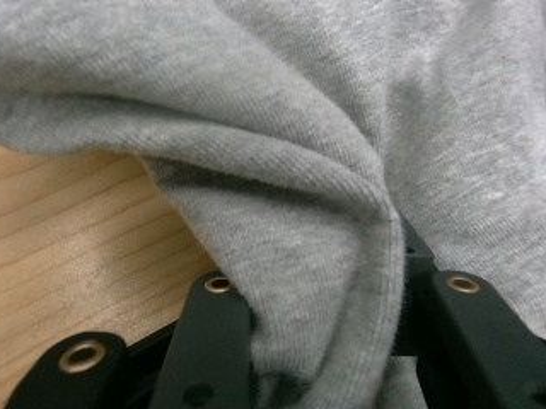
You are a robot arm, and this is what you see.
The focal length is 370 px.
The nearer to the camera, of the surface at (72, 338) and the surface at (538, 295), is the surface at (72, 338).
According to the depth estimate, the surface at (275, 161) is 7.4 cm from the camera.
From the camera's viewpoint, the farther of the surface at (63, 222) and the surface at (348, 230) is the surface at (63, 222).
